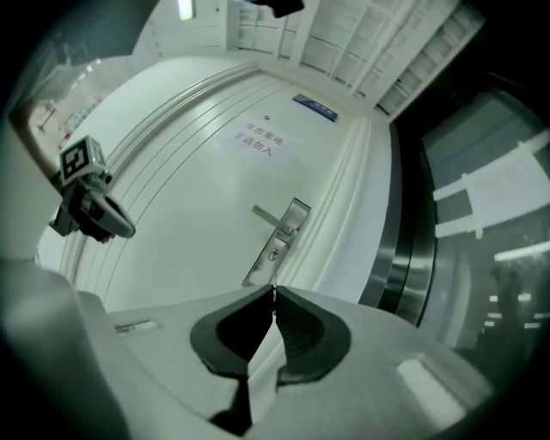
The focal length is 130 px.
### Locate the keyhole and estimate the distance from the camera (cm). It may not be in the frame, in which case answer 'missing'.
(273, 253), 37.8cm

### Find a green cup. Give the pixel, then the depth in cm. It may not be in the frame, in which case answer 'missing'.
missing

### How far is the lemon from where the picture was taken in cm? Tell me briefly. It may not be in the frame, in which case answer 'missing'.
missing

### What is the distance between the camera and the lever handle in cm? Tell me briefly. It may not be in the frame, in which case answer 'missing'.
Its depth is about 35.3cm.

